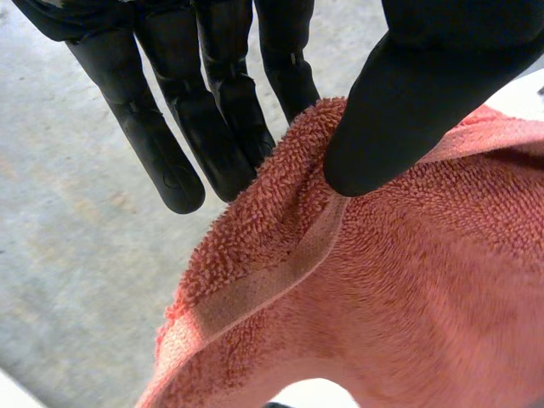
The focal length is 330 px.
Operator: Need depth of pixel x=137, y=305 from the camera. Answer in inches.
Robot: 24.0 in
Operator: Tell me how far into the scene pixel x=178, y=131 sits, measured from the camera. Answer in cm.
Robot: 64.8 cm
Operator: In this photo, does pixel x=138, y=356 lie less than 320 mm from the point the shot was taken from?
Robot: No
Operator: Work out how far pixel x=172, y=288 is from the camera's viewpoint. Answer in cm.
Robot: 63.0 cm
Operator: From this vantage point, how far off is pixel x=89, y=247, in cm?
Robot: 59.2 cm
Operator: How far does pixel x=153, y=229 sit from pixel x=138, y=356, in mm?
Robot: 233 mm
